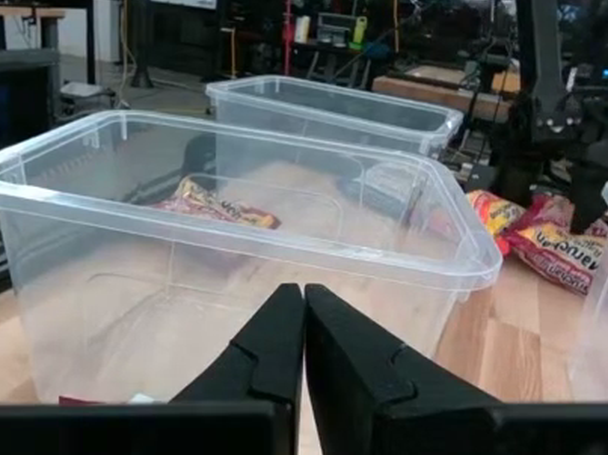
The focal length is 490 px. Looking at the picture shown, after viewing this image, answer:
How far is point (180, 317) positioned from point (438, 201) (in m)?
0.17

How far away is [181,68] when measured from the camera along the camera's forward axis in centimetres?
487.4

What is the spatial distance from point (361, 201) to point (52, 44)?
3.60 m

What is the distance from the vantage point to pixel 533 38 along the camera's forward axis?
25.29 inches

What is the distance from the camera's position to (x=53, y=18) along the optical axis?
3152mm

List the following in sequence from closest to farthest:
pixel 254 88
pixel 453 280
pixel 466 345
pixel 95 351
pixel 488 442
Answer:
pixel 488 442
pixel 453 280
pixel 95 351
pixel 466 345
pixel 254 88

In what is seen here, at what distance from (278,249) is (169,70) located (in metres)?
5.16

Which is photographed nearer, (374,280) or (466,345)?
(374,280)

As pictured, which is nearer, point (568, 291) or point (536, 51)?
point (568, 291)

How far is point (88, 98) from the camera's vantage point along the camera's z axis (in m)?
3.74

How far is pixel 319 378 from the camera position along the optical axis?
0.09 m

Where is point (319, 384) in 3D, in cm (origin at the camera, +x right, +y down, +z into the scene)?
(0.2, 2.8, 8.9)

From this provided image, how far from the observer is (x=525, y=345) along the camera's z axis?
1.442ft

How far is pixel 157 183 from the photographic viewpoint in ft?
1.21

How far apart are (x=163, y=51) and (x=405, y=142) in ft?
16.12

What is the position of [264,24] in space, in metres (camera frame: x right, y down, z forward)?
(-0.375, -1.901, 4.524)

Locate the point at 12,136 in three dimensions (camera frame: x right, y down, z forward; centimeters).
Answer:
(-182.9, -57.5, 288.4)

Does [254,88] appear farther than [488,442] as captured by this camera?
Yes

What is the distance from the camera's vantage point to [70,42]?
4275 mm

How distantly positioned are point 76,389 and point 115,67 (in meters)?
5.08

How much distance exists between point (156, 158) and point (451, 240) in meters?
0.22

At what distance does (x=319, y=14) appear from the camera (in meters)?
4.50

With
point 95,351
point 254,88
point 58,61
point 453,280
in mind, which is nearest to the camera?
point 453,280
